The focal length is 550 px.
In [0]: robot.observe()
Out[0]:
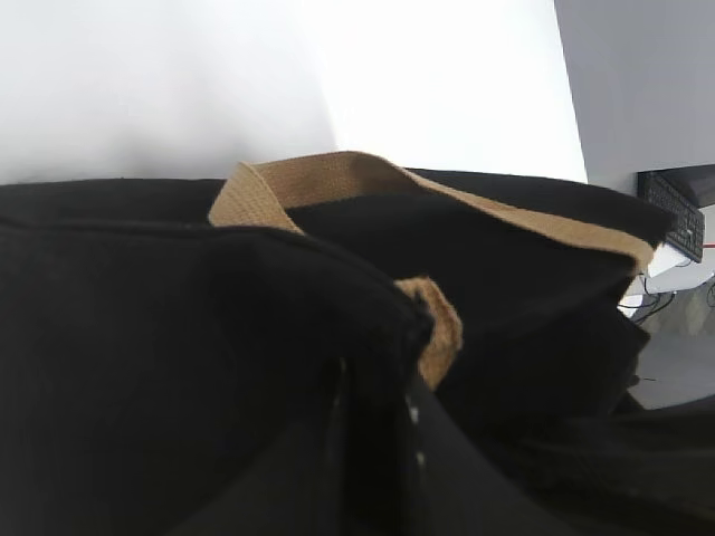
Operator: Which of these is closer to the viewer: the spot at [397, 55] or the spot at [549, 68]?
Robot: The spot at [397, 55]
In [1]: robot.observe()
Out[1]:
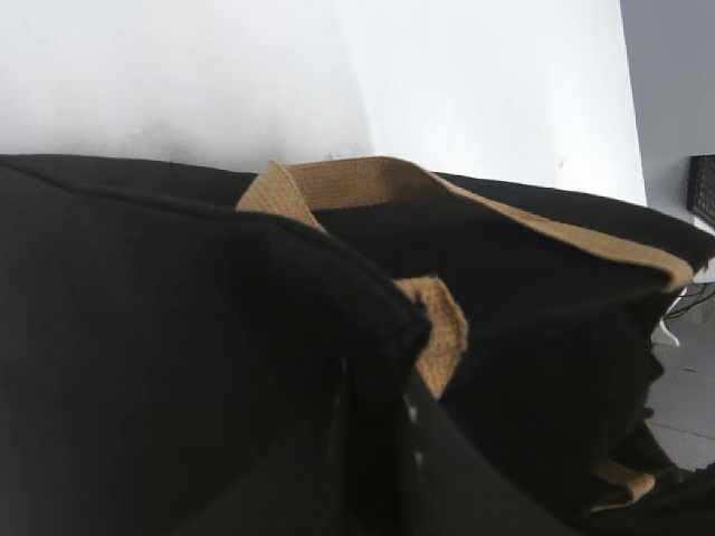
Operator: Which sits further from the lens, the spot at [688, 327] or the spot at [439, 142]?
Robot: The spot at [688, 327]
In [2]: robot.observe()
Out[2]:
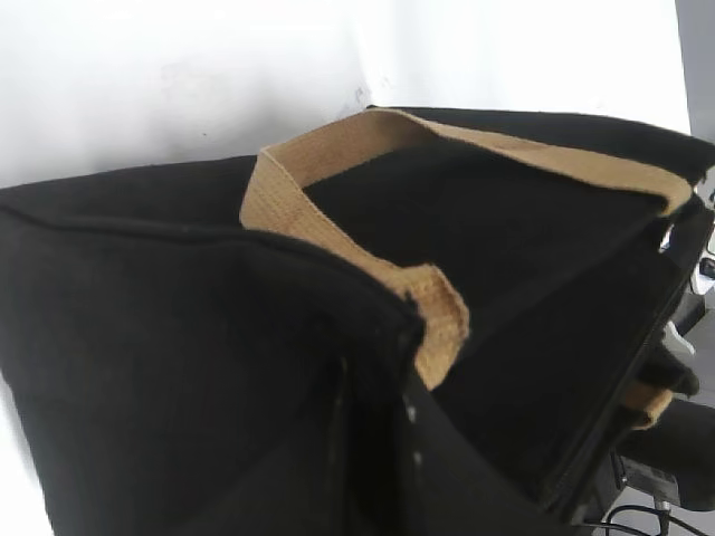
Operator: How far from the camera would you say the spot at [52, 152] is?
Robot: Roughly 254 millimetres
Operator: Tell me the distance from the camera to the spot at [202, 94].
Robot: Roughly 286 millimetres
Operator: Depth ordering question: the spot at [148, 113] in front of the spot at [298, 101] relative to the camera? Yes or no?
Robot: Yes
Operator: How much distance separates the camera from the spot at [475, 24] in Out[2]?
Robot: Roughly 381 millimetres
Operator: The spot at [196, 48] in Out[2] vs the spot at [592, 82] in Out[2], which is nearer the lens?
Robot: The spot at [196, 48] in Out[2]
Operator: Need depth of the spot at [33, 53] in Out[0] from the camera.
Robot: Roughly 230 millimetres
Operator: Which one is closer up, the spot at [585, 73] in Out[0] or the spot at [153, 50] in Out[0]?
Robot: The spot at [153, 50] in Out[0]
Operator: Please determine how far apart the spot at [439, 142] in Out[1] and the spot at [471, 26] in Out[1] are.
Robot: Roughly 88 millimetres
